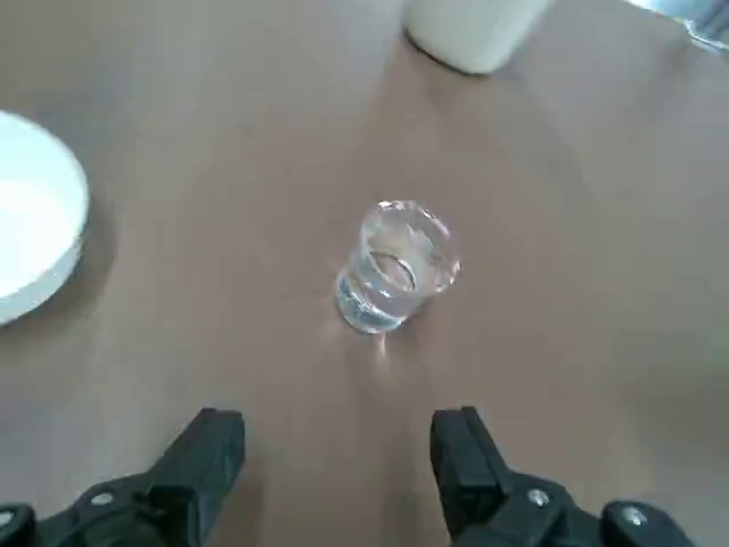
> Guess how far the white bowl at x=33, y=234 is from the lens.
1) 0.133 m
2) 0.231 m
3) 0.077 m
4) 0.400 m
2
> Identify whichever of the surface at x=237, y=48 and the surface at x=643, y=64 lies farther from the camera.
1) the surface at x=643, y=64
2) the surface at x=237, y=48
1
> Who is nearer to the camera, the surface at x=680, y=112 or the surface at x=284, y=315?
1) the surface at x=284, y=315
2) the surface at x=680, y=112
1
